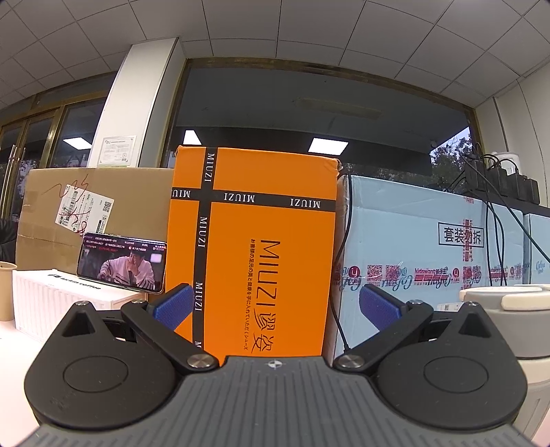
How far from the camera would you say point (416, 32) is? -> It's about 1.49m away.
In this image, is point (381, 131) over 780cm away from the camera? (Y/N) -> N
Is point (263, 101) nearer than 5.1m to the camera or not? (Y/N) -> Y
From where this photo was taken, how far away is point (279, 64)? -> Its depth is about 2.26m.
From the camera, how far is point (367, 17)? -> It's roughly 1.48m from the lens.
